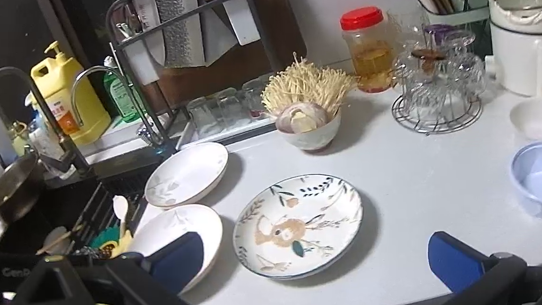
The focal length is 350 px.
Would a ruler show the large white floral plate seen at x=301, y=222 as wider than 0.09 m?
Yes
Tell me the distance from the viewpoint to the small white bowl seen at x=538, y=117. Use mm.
501
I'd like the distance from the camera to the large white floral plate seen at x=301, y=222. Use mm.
497
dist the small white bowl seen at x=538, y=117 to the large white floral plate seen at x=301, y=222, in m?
0.424
